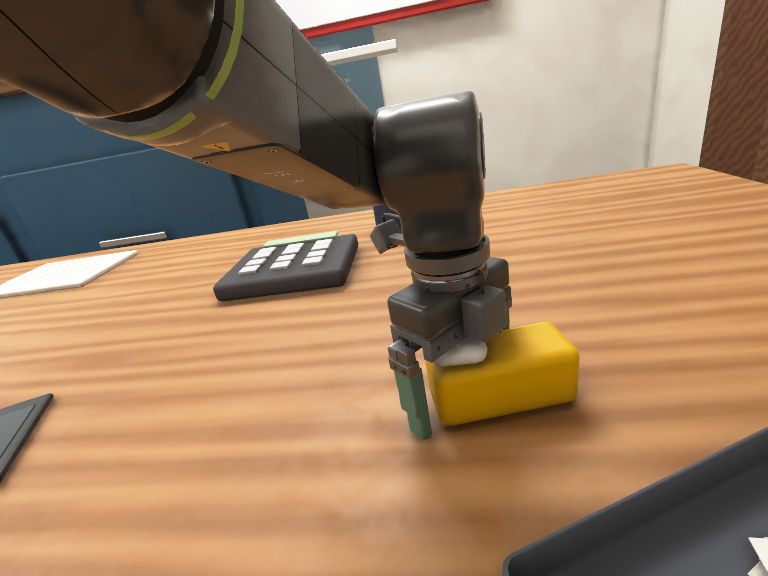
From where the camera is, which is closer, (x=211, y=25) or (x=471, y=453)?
(x=211, y=25)

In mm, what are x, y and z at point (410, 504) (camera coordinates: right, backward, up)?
(20, -303, -164)

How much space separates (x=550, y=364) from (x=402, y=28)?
2.440m

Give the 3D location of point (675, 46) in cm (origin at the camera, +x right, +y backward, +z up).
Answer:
(152.0, -208.2, 126.0)

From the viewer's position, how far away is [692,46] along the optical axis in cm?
195.8

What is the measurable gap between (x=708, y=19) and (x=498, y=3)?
3.219 ft

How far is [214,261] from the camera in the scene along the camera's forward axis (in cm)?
95.1

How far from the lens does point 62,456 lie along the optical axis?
1.375 ft

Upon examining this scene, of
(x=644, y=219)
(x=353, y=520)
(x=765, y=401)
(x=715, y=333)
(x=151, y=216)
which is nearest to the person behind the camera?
(x=353, y=520)

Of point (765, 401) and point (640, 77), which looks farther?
point (640, 77)

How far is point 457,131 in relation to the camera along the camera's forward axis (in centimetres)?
25.6

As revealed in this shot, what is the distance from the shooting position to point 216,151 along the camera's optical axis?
0.552 feet

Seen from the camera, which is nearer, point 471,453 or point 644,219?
point 471,453

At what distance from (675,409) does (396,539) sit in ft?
0.846

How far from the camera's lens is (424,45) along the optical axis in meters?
2.275

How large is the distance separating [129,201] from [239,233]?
0.531 metres

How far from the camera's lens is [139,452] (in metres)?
0.405

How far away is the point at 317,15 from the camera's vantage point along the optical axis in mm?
2153

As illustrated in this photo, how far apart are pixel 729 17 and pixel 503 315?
6.547ft

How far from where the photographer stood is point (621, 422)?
33.8cm

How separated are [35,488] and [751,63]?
2.187 metres

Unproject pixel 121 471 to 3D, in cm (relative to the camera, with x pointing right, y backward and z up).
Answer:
(-25.3, -38.5, -17.7)

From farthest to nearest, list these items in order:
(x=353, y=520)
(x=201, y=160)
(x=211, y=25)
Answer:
(x=353, y=520) → (x=201, y=160) → (x=211, y=25)
